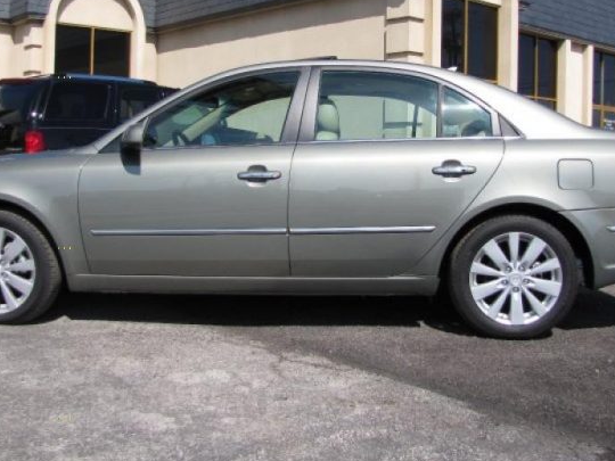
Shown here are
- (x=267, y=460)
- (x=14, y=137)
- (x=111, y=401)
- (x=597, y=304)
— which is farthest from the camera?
(x=14, y=137)

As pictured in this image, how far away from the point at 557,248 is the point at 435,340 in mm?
890

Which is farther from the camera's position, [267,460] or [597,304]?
[597,304]

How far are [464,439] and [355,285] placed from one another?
163 centimetres

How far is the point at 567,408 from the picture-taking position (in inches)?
141

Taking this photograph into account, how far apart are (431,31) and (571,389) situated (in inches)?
388

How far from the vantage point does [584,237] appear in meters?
4.64

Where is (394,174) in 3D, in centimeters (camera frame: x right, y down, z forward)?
(51, -33, 458)

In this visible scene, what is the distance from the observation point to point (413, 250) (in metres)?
4.63

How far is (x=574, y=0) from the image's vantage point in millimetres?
18564

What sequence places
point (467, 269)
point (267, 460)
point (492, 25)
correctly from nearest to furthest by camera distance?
point (267, 460) → point (467, 269) → point (492, 25)

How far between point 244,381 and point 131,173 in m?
1.59

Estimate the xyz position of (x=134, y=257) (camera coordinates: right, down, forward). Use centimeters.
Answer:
(-105, 17, 473)

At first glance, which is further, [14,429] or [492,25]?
[492,25]

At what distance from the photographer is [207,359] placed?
13.8ft

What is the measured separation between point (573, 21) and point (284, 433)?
17.6 meters

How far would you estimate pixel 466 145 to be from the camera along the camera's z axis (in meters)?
4.66

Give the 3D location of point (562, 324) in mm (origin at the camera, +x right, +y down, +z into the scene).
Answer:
(1639, 606, 5102)

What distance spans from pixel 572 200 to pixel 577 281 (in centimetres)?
47

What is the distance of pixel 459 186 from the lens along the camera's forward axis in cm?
458

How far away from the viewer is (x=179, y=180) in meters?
4.66

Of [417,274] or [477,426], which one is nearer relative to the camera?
[477,426]

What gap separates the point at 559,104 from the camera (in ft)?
62.0
